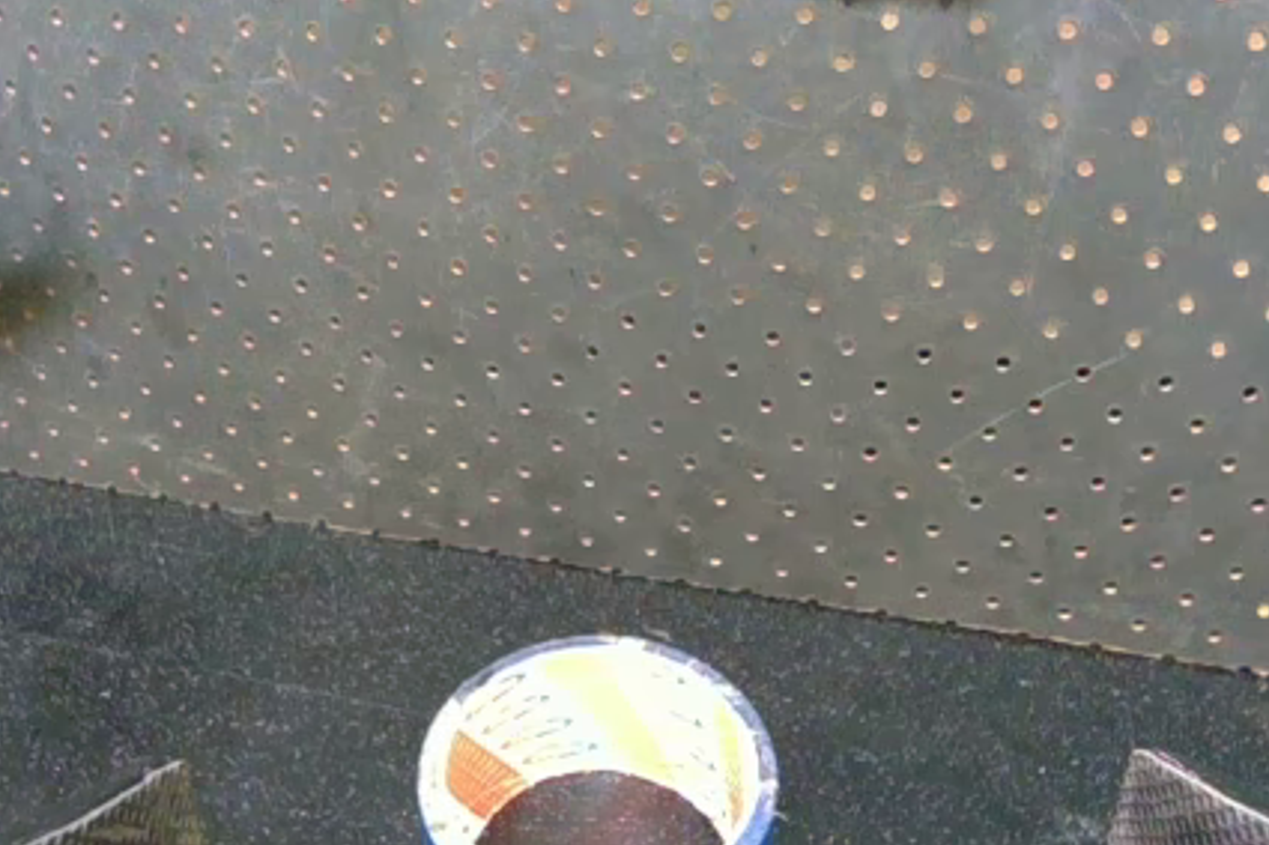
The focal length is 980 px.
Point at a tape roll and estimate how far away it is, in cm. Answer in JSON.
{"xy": [595, 703], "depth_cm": 28.9}
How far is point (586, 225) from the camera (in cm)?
33.9
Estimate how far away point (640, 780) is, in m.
0.301
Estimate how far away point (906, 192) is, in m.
0.310
